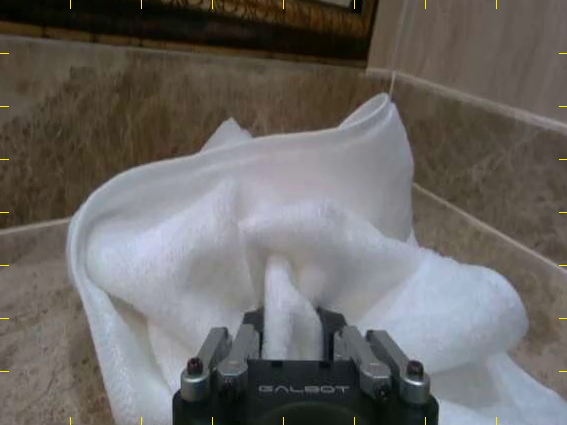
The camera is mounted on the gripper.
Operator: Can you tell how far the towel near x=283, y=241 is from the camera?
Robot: 18.6 cm
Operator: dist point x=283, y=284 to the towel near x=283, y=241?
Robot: 1.9 cm
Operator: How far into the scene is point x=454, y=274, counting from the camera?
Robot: 19.6 cm
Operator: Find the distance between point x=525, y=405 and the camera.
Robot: 20.2 cm
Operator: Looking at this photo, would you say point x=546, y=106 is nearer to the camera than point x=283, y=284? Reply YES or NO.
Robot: NO
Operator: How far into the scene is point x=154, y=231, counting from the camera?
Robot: 18.6 cm
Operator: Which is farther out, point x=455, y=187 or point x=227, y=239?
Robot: point x=455, y=187
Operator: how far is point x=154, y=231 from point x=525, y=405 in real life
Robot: 23.8 cm
